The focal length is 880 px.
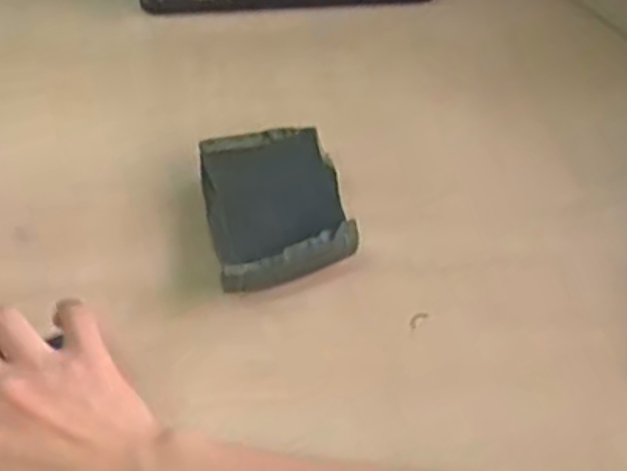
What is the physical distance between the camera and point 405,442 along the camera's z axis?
17.20 inches

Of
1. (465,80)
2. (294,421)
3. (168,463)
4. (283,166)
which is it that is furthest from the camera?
(465,80)

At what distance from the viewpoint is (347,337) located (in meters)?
0.455

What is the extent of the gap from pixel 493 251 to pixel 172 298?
7.05 inches

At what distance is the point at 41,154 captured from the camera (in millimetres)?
492

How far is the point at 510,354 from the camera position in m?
0.460

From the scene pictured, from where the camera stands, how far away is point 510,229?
0.502 m

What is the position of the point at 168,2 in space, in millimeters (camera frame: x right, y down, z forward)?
(-95, -153, 567)

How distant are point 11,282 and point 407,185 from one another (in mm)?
226

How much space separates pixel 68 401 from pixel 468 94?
1.092 feet

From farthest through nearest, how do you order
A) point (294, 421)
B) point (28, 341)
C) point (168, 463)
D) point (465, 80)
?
point (465, 80) → point (294, 421) → point (28, 341) → point (168, 463)

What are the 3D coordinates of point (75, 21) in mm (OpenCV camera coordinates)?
(-157, -142, 570)

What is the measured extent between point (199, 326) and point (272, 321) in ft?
0.123

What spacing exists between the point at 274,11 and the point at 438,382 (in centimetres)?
29.2

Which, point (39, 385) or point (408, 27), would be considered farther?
point (408, 27)

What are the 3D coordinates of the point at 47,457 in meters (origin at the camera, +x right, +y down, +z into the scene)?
(-0.103, 0.086, 0.340)

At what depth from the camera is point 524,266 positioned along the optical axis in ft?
1.607

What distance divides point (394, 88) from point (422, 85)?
1.9 centimetres

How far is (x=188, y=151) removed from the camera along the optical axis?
0.496 m

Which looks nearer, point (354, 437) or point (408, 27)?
point (354, 437)

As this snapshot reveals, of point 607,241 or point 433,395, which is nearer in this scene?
point 433,395

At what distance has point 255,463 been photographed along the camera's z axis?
346 millimetres

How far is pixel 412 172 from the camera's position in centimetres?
51.6
